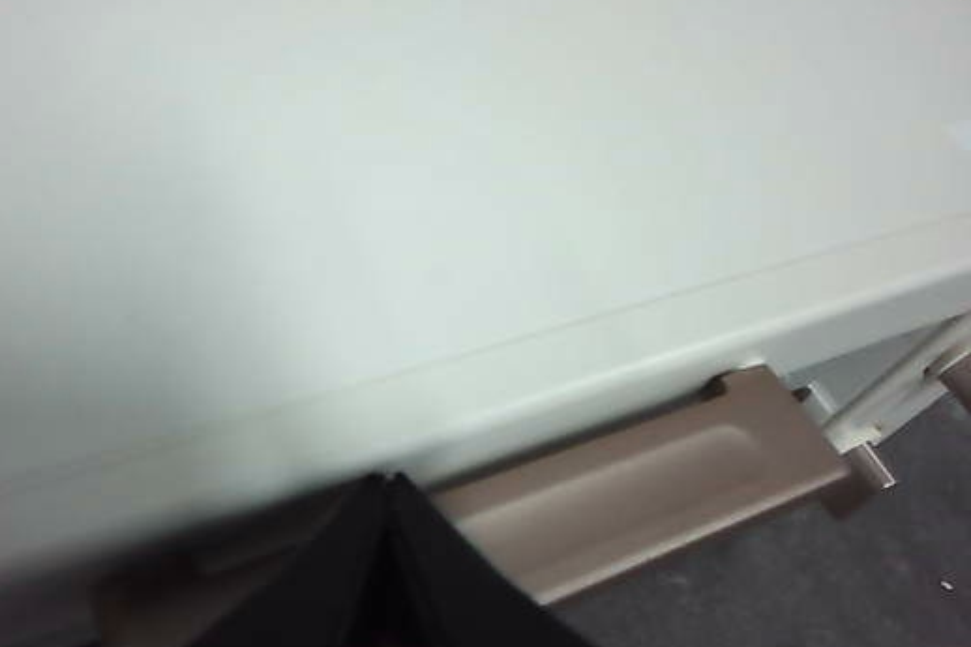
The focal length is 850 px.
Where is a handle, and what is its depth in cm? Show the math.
Location: (653, 501)
Edge pixels: (619, 430), (669, 552)
Size in the image = √((669 − 619)² + (552 − 430)²) = 132 px
Physical size ≈ 2.3 cm
Distance = focal length × physical size ÷ size in the image = 850 × 2.3 ÷ 132 = 14.8 cm
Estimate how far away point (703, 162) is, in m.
0.183
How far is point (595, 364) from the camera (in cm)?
14.7
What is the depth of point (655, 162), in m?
0.181
